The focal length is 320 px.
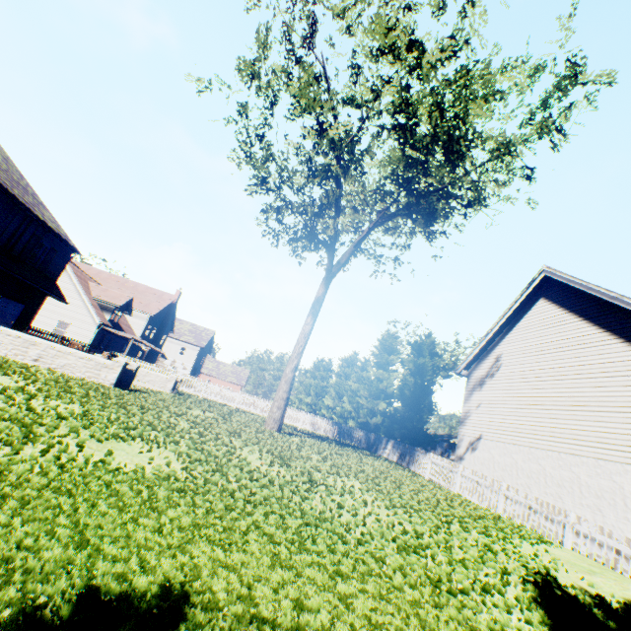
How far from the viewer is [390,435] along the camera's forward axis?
1147 inches

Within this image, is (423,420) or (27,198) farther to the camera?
(423,420)

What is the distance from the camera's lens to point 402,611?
10.7 feet

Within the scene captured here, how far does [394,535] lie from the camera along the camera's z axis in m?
5.04

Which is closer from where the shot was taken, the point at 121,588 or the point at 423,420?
the point at 121,588

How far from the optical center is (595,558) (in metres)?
8.02

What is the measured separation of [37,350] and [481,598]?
1404 centimetres

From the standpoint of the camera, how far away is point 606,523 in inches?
364

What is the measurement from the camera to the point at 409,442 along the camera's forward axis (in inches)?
1143

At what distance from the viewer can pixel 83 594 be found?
93.9 inches

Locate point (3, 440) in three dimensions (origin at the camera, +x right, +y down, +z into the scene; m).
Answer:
(-4.13, 1.65, 4.18)

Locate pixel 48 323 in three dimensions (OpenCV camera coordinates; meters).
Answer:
(-23.22, 0.73, 27.47)

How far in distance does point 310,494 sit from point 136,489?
3071 millimetres

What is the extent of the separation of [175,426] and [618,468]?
12794mm

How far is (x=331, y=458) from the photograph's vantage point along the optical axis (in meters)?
10.8

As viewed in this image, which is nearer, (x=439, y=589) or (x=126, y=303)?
(x=439, y=589)

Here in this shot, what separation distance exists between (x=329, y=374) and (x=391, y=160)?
43.4m

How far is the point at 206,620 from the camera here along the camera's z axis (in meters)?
2.47

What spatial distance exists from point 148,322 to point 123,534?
133 ft

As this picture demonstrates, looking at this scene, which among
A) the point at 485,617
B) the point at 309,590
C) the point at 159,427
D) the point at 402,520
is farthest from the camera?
the point at 159,427

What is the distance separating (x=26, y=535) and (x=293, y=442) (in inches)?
402

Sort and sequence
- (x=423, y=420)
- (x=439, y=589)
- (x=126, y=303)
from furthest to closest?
(x=126, y=303)
(x=423, y=420)
(x=439, y=589)

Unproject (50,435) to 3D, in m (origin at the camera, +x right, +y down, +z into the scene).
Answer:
(-3.98, 1.80, 4.75)
